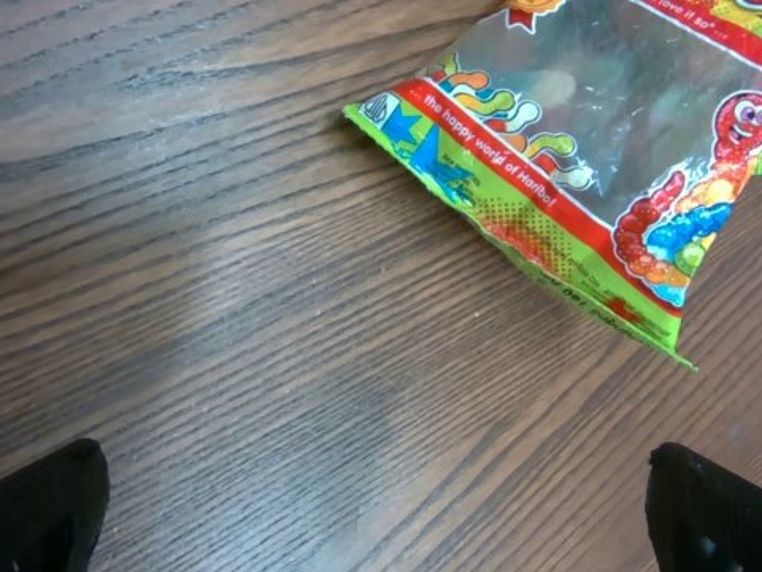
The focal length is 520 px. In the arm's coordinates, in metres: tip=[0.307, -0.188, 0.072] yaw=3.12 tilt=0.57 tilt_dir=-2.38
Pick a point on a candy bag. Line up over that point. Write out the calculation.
Candy bag: pixel (586, 126)
Where the gripper would land: (264, 372)
Error right in the picture ≈ 0.089 m
Error up in the picture ≈ 0.080 m
Picture right, in the arm's axes = (cos(yaw), sin(yaw)) = (cos(3.12), sin(3.12)) = (-1.000, 0.022)
Picture up, in the arm's axes = (-sin(yaw), cos(yaw)) = (-0.022, -1.000)
Move = error right × picture right + error up × picture up = 0.089 × (-1.000, 0.022) + 0.080 × (-0.022, -1.000) = (-0.091, -0.078) m
New position = tip + move = (0.307, -0.188) + (-0.091, -0.078) = (0.216, -0.266) m
Length of the move = √((-0.091)² + (-0.078)²) = 0.120 m
Lined up before moving (within 0.02 m)? 0.120 ≥ 0.02, so no
